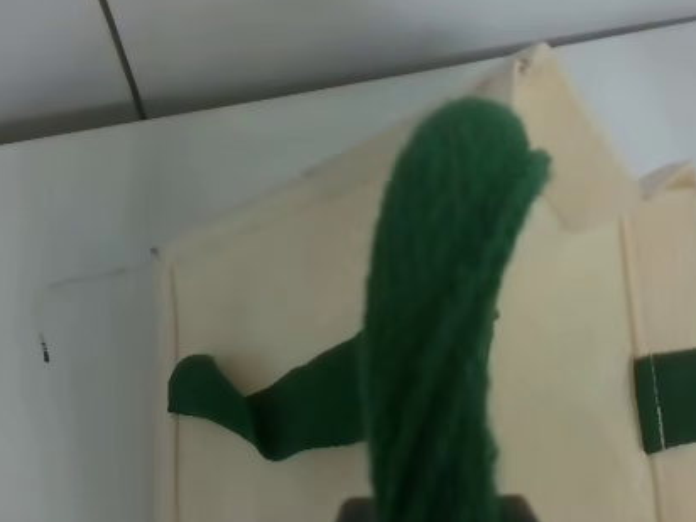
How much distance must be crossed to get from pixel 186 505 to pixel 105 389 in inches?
2.71

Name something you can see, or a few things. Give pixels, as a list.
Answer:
- handle (438, 369)
- bag (581, 401)

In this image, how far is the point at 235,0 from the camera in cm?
53.1

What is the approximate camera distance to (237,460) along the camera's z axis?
0.461 m

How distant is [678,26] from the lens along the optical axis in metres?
0.567

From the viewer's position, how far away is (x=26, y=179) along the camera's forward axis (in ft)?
1.712

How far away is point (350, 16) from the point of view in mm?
555

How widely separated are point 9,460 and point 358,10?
11.25 inches

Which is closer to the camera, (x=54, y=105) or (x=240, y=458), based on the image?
(x=240, y=458)

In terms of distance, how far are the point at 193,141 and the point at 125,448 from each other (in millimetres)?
159

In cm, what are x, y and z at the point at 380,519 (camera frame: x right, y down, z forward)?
(0.3, 2.7, 10.6)

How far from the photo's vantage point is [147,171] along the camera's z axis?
0.526 meters

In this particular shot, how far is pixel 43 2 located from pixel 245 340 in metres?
0.189

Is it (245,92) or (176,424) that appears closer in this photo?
(176,424)

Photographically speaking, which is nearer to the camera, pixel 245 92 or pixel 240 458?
pixel 240 458

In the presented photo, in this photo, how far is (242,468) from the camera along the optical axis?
45.8 cm

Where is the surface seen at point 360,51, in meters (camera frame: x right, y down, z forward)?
(0.007, -0.117, 0.584)

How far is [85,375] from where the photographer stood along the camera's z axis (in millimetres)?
492
